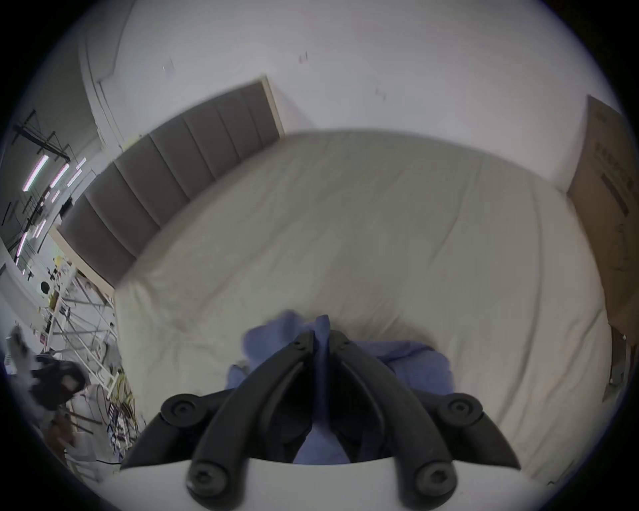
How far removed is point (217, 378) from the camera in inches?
8.35

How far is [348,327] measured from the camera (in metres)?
0.236

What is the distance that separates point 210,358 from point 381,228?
367 millimetres

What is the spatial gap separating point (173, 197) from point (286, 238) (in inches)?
23.43

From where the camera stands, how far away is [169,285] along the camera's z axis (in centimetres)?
35.4

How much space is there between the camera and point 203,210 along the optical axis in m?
0.546

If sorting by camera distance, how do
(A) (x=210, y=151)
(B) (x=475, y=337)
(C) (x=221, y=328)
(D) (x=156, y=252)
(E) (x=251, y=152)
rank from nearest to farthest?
1. (B) (x=475, y=337)
2. (C) (x=221, y=328)
3. (D) (x=156, y=252)
4. (A) (x=210, y=151)
5. (E) (x=251, y=152)

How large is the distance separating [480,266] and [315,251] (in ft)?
0.956

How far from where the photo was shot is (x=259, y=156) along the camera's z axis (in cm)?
76.1

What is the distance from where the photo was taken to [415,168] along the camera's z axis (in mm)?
456

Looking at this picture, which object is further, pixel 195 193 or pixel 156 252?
pixel 195 193

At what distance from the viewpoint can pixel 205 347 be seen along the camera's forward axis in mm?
247

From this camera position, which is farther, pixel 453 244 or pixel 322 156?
pixel 322 156

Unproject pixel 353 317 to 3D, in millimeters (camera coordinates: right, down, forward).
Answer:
(46, 83, 244)

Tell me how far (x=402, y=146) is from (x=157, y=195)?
93.4cm

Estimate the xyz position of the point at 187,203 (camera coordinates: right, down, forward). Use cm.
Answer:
(-54.0, -21.4, 63.7)

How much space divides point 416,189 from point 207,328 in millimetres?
518

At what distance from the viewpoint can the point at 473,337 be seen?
18.2 cm

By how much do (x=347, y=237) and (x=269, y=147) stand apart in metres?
0.787

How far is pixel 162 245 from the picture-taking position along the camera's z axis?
0.480m

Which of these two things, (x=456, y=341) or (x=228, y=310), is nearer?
(x=456, y=341)

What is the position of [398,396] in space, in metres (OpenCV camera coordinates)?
(0.027, 0.049, 0.050)

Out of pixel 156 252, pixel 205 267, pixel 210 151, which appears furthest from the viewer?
pixel 210 151
